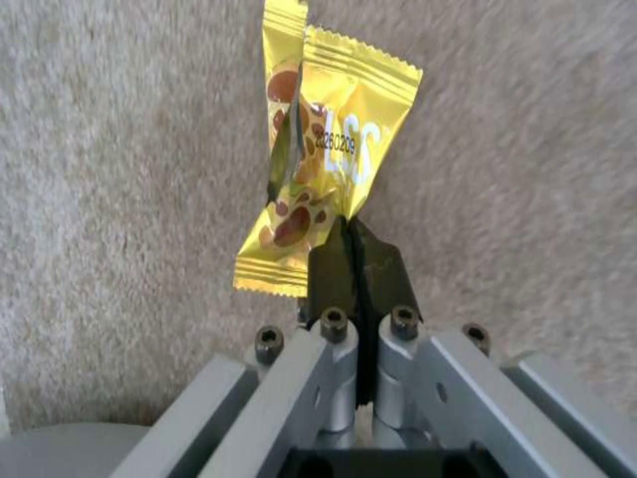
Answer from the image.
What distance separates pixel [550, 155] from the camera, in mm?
127 millimeters.
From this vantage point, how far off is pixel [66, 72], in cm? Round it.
16 centimeters.
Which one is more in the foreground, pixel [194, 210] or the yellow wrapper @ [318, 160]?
The yellow wrapper @ [318, 160].
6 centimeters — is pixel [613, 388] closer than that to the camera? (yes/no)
No.
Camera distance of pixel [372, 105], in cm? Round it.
12 centimeters.
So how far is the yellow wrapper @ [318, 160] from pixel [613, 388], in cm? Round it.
15 centimeters.
